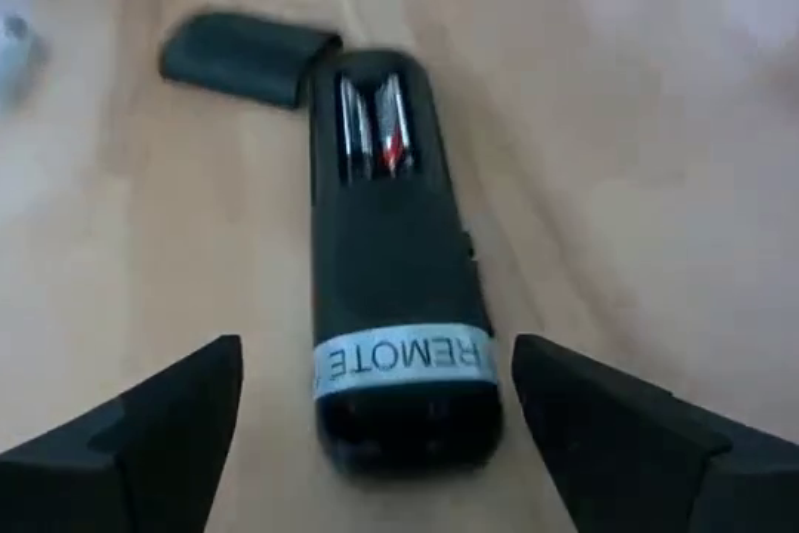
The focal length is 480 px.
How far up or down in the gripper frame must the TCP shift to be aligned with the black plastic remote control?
16 mm up
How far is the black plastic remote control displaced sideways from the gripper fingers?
5 mm to the right
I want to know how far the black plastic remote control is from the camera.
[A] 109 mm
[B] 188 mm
[A] 109 mm
